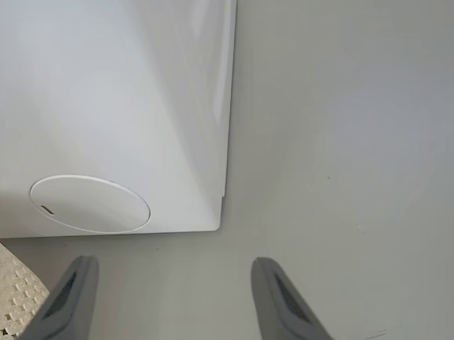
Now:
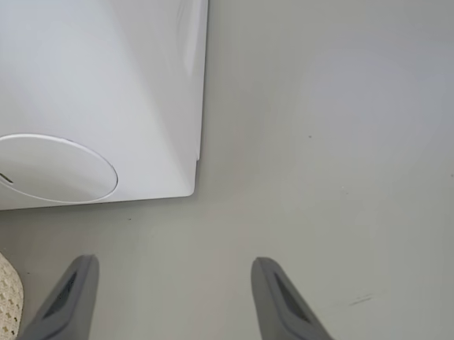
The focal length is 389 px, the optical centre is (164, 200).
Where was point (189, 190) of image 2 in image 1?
[215, 225]
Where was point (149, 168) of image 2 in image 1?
[179, 205]
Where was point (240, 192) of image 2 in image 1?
[262, 228]
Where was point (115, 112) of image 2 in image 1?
[153, 158]
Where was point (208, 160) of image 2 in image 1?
[232, 196]
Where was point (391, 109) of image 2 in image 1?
[406, 153]
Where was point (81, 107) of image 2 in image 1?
[123, 153]
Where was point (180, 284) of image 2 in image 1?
[204, 313]
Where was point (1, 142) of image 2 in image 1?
[48, 180]
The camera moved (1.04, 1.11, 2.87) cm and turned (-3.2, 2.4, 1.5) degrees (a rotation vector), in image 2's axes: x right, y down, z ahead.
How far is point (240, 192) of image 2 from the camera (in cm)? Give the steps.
Same point in image 1: (262, 228)
Lens distortion: small
Corrected for the turn = (262, 228) rotated by (3.2, -2.4, -1.5) degrees = (245, 204)
Shift in y = 204 - 192 = 12 px
Pixels from centre = 204 - 200 = 4 px
Depth = (focal length * move down - pixels from centre * move ahead) / shift = (389 * 1.11 - 4 * 2.87) / 12 = (431.79 - 11.48) / 12 = 420.31 / 12 = 35.0 cm
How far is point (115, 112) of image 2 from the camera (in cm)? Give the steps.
Same point in image 1: (153, 158)
Lens distortion: small
Corrected for the turn = (153, 158) rotated by (3.2, -2.4, -1.5) degrees = (135, 136)
Shift in y = 136 - 112 = 24 px
Pixels from centre = 136 - 200 = -64 px
Depth = (focal length * move down - pixels from centre * move ahead) / shift = (389 * 1.11 - (-64) * 2.87) / 24 = (431.79 - (-183.68)) / 24 = 615.47 / 24 = 25.6 cm
